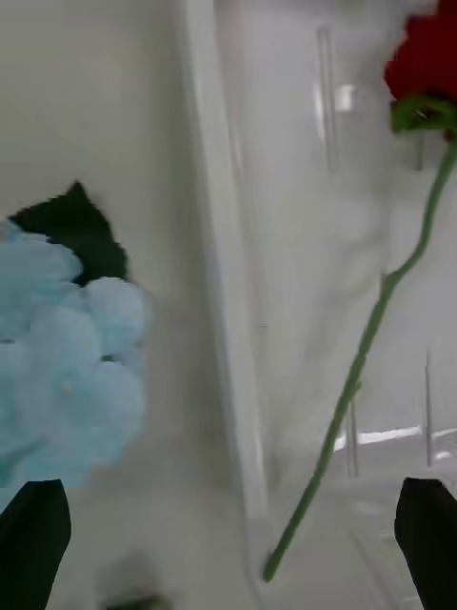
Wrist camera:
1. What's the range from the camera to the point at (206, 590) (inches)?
9.6 inches.
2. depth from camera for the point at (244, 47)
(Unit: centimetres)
19.5 centimetres.
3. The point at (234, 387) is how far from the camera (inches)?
7.3 inches.
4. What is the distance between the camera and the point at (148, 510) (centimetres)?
23.4 centimetres.
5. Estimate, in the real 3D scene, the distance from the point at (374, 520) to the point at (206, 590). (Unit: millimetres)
120 millimetres.
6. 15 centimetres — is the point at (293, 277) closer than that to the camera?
Nope.
